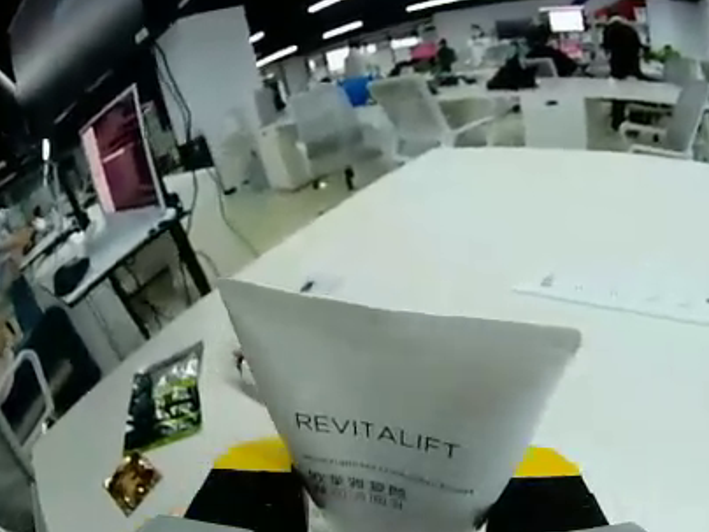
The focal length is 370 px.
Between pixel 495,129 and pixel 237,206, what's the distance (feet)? 9.0 feet
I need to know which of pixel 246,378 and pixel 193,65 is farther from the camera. pixel 193,65
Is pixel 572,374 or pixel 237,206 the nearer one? pixel 572,374
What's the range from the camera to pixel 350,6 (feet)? 14.5 feet
